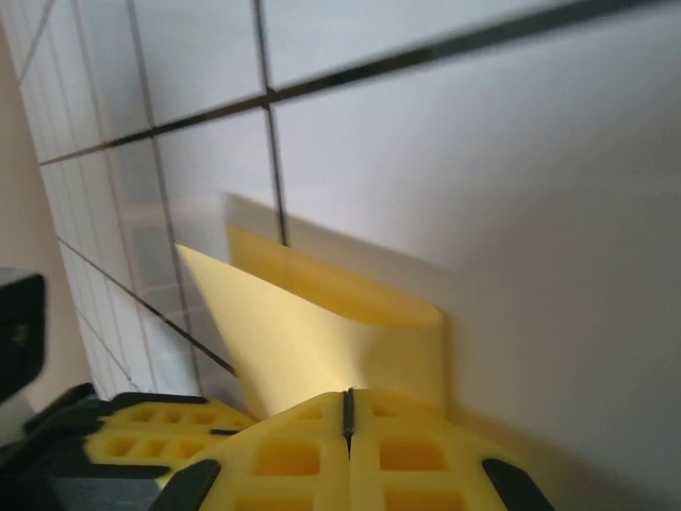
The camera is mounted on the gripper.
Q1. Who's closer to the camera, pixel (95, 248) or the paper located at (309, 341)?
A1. paper located at (309, 341)

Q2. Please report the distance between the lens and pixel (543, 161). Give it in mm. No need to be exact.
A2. 61

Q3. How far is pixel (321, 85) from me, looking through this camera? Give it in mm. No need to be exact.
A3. 93

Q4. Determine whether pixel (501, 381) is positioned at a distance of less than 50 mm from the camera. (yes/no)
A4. no

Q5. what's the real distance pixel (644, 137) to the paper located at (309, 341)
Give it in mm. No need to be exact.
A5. 90

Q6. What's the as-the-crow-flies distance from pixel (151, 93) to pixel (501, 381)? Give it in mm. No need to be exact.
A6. 175

